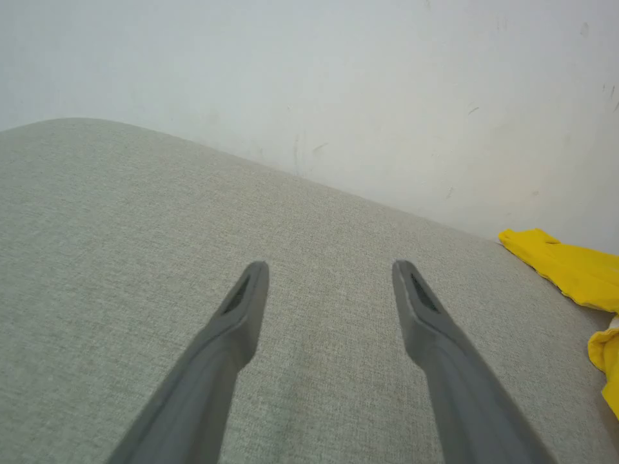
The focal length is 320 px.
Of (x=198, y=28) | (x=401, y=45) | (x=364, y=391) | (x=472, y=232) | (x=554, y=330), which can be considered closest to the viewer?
(x=364, y=391)

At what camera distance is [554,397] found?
0.613 ft

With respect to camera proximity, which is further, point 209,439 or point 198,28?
point 198,28

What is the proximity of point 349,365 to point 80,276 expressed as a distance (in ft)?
0.54

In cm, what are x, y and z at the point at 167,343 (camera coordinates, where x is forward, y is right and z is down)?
(17.2, -7.3, 5.7)

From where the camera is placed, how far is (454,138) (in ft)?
1.49

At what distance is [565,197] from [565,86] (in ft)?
0.57

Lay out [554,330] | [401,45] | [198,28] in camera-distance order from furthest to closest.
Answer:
[198,28] → [401,45] → [554,330]

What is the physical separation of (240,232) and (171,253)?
54mm

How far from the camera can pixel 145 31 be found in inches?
18.92

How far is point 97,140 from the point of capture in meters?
0.35

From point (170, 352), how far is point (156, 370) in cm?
1.0

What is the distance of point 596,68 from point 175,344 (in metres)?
0.55

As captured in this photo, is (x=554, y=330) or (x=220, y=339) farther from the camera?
(x=554, y=330)

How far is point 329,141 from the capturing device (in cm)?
50.8

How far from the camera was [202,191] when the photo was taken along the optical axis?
300 mm

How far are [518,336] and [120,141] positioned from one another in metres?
0.43

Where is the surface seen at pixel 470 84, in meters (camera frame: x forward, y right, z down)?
(0.409, 0.219, -0.203)

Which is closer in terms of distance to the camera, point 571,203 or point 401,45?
point 401,45

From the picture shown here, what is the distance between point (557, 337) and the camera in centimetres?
23.5

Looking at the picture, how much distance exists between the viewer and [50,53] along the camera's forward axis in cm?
53.6

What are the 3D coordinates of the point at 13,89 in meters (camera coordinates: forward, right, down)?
(0.592, -0.533, -0.256)

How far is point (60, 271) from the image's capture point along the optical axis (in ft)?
0.64
